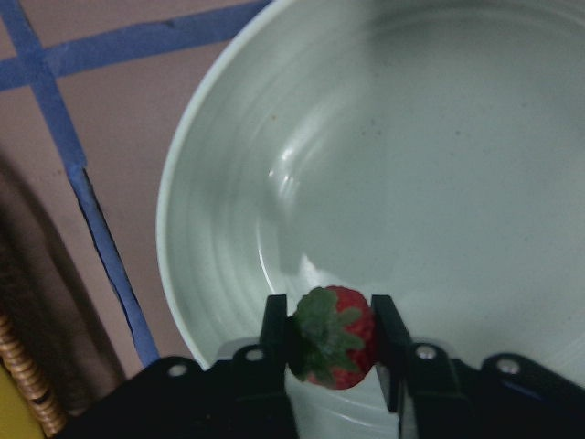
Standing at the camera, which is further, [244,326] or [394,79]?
[244,326]

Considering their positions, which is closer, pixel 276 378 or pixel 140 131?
pixel 276 378

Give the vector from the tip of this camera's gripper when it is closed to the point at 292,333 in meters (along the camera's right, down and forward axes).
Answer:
(-0.014, -0.001, -0.022)

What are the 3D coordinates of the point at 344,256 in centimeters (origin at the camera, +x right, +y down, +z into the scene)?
(1.7, 1.5, 16.2)

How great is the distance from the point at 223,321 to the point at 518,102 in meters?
0.129

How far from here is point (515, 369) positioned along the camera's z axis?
0.330ft

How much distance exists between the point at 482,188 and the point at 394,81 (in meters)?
0.049

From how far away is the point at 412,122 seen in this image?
140mm

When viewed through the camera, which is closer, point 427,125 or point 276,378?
point 276,378

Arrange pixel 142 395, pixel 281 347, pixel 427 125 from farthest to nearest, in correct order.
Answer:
pixel 427 125 > pixel 281 347 > pixel 142 395

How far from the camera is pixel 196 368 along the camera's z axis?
0.106 metres

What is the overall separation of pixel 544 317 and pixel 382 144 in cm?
9.8

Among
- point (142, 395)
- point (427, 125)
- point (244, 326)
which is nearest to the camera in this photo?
point (142, 395)

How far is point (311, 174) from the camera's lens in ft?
0.484

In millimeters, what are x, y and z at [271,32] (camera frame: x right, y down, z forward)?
(-8, -51, 118)

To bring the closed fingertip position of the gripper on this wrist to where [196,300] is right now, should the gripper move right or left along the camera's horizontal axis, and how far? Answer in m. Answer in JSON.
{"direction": "left", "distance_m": 0.050}

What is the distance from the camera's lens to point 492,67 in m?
0.130

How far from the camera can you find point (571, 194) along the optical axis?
148 mm

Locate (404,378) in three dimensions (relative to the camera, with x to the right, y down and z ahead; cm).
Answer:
(2.5, 3.8, 10.1)

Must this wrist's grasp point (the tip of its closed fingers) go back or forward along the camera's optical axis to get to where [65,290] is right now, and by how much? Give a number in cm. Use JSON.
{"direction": "forward", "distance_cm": 2.4}

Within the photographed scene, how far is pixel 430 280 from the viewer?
0.541ft

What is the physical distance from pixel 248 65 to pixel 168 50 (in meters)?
0.035

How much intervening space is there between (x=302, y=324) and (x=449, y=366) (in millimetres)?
47

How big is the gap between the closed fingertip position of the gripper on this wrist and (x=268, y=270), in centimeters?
3.0

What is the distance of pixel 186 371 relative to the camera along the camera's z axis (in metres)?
0.103

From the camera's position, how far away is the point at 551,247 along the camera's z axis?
15.6 cm

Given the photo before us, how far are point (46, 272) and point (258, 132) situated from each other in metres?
0.114
